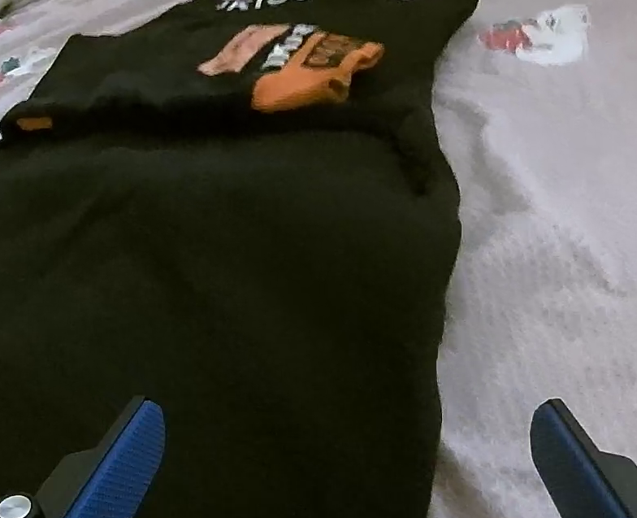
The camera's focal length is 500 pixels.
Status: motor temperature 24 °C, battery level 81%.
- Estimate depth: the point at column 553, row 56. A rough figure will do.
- 29 centimeters from the camera.
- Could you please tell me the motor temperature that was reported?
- 24 °C
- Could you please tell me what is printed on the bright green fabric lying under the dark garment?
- The fabric under the dark garment is actually pale greyish-white rather than bright green, with a few small printed figures on it.
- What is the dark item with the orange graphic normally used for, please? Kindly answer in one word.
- Wearing
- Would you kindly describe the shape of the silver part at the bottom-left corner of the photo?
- The silver part is round, like a small disc.
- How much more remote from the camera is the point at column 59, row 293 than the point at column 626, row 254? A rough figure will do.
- It's 4 centimeters deeper.
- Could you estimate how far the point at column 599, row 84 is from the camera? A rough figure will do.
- Somewhere near 26 centimeters.
